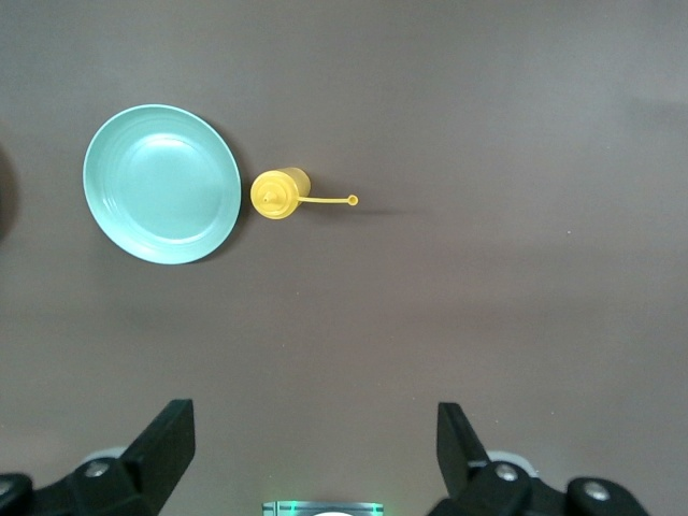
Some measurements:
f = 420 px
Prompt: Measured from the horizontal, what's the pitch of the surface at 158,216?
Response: about 1 deg

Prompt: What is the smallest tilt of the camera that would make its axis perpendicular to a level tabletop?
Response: about 14 deg

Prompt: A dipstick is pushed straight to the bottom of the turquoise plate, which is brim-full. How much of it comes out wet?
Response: about 21 millimeters

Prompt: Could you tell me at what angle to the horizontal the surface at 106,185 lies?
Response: about 29 deg

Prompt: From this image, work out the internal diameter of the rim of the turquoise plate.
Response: about 187 millimeters

